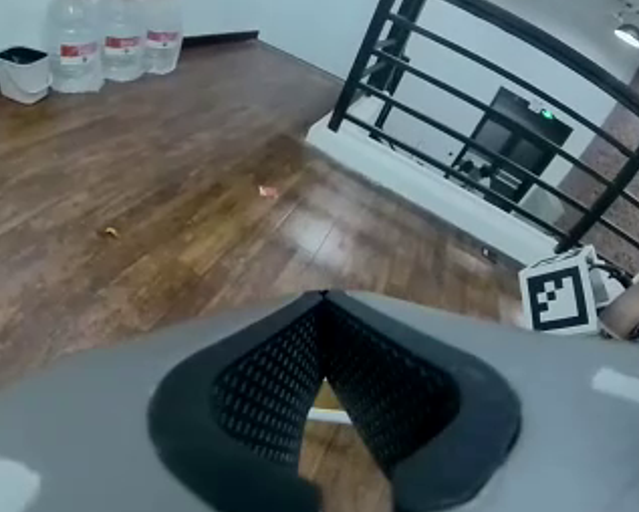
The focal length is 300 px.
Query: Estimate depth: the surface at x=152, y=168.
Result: I'd say 40.5 inches.
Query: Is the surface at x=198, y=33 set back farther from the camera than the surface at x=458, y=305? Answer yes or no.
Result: Yes
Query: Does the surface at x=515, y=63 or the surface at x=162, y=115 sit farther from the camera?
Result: The surface at x=515, y=63 is the more distant one.
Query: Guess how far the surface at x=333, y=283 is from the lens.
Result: The camera is 41.1 inches from the surface at x=333, y=283.
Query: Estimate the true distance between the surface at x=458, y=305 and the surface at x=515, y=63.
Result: Best guess: 224.5 inches.
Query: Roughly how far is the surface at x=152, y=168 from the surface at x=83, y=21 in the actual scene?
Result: 31.2 inches or so.
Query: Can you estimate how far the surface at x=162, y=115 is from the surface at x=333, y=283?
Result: ~42.7 inches
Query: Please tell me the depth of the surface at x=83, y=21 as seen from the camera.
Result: About 33.6 inches from the camera.
